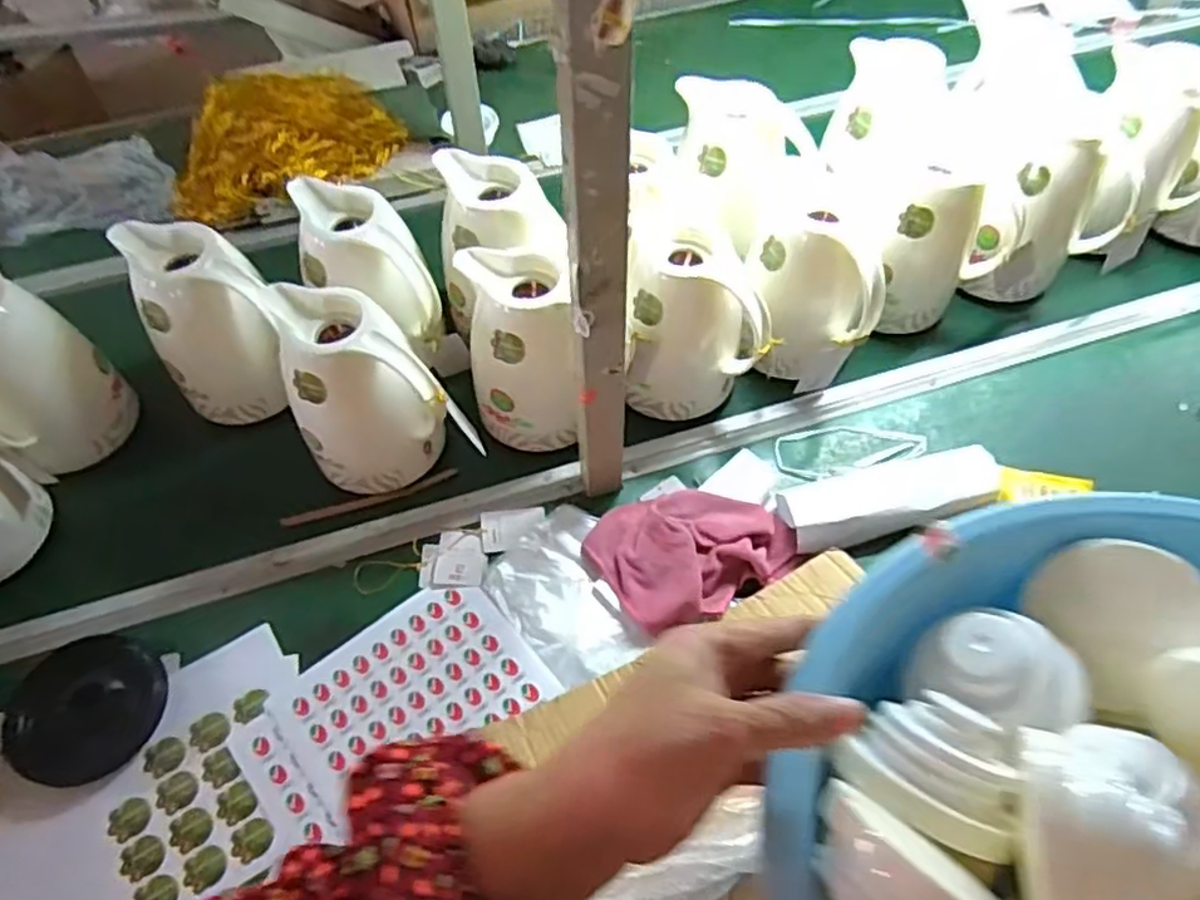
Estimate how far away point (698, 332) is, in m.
0.816
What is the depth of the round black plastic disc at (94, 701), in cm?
72.2
